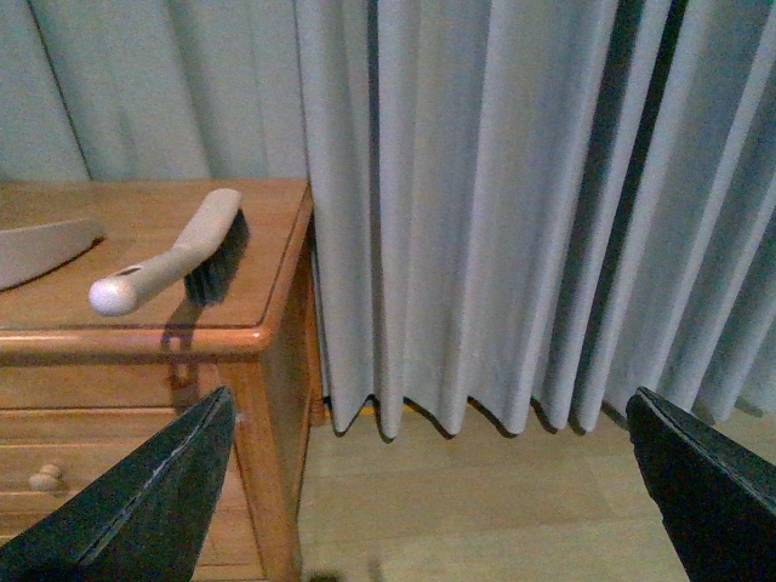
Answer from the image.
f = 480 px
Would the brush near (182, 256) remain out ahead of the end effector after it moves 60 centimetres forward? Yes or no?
no
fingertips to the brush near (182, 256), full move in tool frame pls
It's 16.7 centimetres left, 8.9 centimetres down and 26.1 centimetres forward in the gripper's frame.
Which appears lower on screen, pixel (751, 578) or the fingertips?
Pixel (751, 578) is lower in the image.
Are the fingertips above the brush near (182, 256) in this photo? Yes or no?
No.
